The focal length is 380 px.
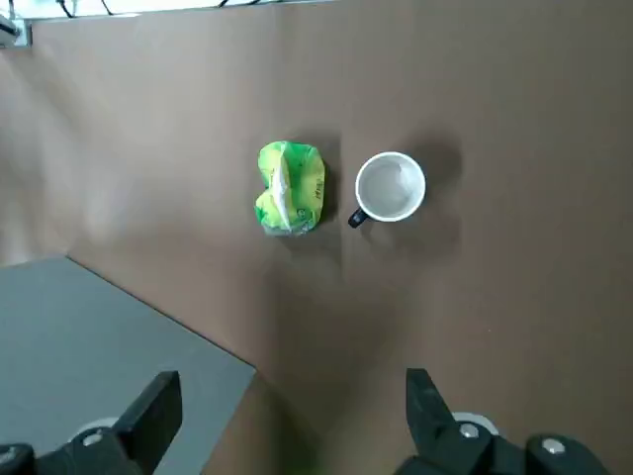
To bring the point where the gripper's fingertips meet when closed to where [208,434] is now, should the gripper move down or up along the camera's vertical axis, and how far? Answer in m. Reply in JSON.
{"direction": "down", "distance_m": 0.187}

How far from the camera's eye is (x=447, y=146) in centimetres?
59.3

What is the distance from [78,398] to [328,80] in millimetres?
536

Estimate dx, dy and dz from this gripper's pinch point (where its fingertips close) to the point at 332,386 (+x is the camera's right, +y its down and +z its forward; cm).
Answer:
(3.4, 19.7, 49.7)

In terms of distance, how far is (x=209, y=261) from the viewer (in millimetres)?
651

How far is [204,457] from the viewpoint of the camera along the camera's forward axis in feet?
1.436

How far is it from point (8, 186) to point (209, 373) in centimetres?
49.1

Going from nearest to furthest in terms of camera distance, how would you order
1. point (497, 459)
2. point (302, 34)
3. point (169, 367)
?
point (497, 459) → point (169, 367) → point (302, 34)

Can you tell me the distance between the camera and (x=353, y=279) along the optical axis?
631mm

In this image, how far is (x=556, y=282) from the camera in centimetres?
60.1

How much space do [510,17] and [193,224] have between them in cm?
58.8

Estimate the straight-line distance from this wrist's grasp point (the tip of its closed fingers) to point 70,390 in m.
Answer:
0.376

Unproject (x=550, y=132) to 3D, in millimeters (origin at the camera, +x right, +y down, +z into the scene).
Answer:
(353, -163, 576)

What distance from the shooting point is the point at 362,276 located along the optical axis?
24.77 inches

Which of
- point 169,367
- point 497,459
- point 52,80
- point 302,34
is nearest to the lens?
point 497,459

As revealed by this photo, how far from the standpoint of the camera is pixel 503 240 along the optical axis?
0.601 metres

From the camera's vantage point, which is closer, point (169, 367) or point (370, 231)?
point (169, 367)

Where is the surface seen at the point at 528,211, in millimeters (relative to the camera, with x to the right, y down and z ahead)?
(328, -44, 593)

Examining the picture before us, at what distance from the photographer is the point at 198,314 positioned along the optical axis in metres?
0.662

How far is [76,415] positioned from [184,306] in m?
0.284

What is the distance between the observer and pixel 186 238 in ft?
2.134

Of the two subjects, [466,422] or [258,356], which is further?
[258,356]

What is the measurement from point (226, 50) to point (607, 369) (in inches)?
31.29

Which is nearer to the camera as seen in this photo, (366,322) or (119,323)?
(119,323)

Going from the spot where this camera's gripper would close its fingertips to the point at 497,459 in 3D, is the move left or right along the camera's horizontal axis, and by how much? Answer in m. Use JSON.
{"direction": "right", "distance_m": 0.052}

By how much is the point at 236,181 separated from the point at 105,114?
0.826ft

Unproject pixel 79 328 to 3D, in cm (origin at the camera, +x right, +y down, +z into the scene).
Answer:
(-31.8, 11.9, 50.7)
